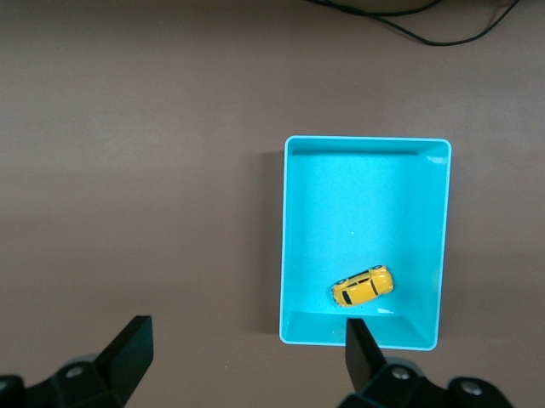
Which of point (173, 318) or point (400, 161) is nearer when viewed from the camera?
point (400, 161)

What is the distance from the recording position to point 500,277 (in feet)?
1.915

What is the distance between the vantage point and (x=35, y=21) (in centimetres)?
59.5

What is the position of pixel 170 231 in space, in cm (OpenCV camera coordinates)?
(-19.3, 4.9, 61.2)

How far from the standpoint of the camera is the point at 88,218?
2.030ft

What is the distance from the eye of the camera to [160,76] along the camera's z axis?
0.590 m

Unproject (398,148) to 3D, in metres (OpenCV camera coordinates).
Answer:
(0.208, -0.096, 0.553)

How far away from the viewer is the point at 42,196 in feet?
2.037

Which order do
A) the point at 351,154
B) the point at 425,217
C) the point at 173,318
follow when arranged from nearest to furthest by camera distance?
the point at 425,217, the point at 351,154, the point at 173,318

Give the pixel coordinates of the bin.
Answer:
(366, 147)

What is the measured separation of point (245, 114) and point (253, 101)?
0.086 feet

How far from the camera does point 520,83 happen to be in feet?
1.826

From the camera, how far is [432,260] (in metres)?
0.516

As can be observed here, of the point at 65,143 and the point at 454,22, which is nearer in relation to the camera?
the point at 454,22

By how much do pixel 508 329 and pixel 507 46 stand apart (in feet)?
1.630

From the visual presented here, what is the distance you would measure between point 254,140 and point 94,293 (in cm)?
42.4

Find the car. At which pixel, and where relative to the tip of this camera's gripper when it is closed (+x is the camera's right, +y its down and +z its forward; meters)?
[364, 286], offset (0.164, 0.080, 0.400)

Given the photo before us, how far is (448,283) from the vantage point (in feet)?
1.937

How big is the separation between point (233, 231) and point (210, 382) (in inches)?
11.72
